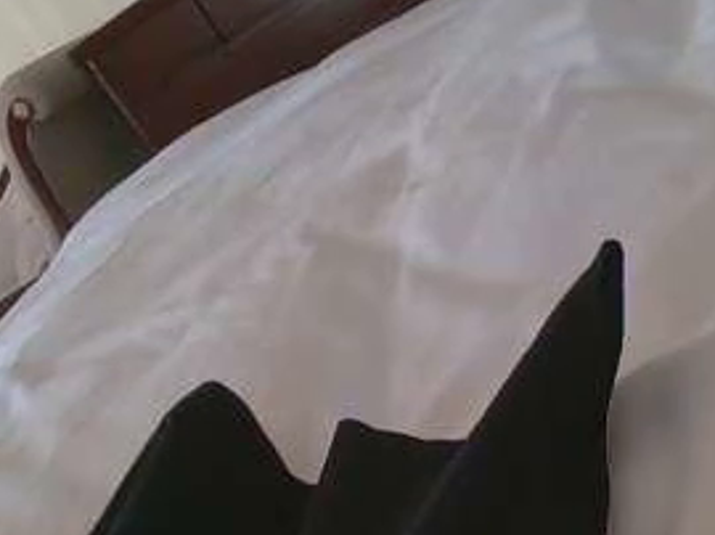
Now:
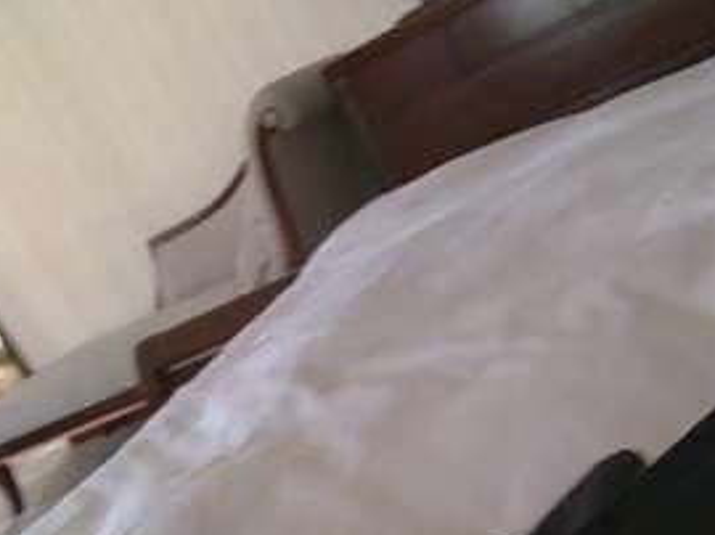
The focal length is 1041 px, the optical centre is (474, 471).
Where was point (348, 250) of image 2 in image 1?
[90, 235]
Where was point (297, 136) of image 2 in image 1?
[55, 126]
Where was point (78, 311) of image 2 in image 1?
out of view
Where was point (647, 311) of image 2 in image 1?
[329, 253]
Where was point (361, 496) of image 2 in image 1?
[48, 486]
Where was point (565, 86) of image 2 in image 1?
[327, 43]
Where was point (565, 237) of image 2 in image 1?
[274, 191]
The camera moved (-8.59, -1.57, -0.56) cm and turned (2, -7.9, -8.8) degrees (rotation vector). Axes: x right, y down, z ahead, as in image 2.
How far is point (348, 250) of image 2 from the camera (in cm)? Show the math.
In image 1: (90, 235)
Lens distortion: small
Corrected for the turn = (90, 235) rotated by (-2, 7.9, 8.8) degrees = (283, 238)
Disparity in x = 283 - 348 = -65 px
Pixels from centre = 283 - 474 = -191 px
Depth = (focal length * move right - pixels from centre * move ahead) / disparity = (1041 * (-8.59) - (-191) * (-0.56)) / (-65) = (-8942.19 - 106.96) / (-65) = -9049.15 / (-65) = 139.2 cm
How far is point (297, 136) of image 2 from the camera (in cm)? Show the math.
In image 1: (55, 126)
Lens distortion: small
Corrected for the turn = (55, 126) rotated by (-2, 7.9, 8.8) degrees = (268, 133)
Disparity in x = 268 - 297 = -29 px
Pixels from centre = 268 - 474 = -206 px
Depth = (focal length * move right - pixels from centre * move ahead) / disparity = (1041 * (-8.59) - (-206) * (-0.56)) / (-29) = (-8942.19 - 115.36) / (-29) = -9057.55 / (-29) = 312.3 cm
